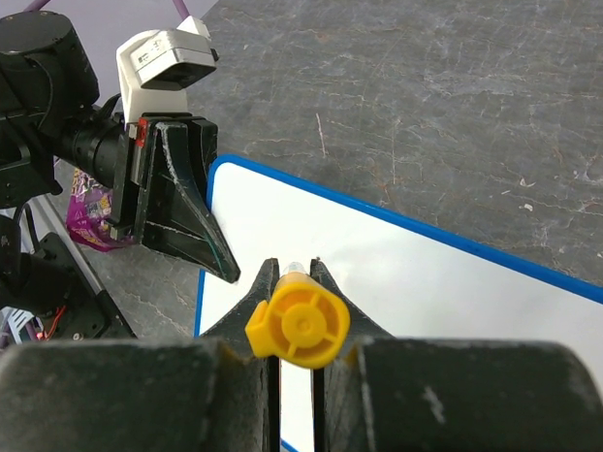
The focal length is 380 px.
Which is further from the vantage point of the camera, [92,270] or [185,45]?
[92,270]

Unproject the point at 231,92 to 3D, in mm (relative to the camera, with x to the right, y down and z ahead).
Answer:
(-100, -190, 539)

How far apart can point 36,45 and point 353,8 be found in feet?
1.371

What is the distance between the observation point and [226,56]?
580mm

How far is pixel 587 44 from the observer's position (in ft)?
1.250

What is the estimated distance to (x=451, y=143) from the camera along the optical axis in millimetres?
387

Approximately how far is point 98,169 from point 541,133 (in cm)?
39.5

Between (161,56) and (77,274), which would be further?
(77,274)

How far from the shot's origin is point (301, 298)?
7.2cm

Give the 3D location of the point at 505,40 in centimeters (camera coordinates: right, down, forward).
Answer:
(22.7, -20.7, 41.7)

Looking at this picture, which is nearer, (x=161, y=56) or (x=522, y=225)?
(x=161, y=56)

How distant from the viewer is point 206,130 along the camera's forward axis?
0.288 m

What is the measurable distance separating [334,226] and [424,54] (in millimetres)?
320

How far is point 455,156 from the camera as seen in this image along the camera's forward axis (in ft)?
1.244

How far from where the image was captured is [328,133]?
0.447m

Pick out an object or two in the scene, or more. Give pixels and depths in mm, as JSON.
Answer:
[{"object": "marker", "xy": [298, 326], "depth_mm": 70}]

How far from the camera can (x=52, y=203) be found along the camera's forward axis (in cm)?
57.9

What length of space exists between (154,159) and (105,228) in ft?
0.695
